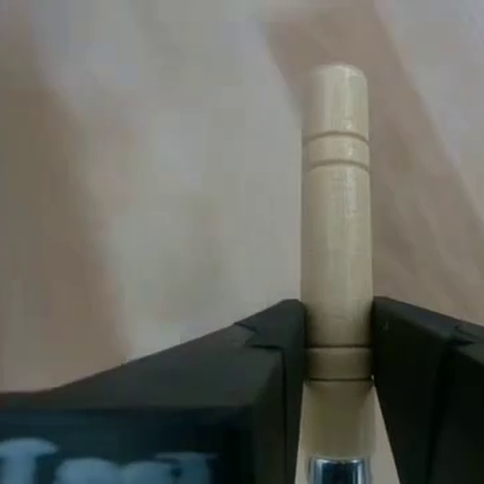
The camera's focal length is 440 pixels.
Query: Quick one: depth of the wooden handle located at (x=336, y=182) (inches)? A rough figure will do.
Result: Around 4 inches
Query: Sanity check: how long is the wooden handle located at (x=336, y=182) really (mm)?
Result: Around 92 millimeters
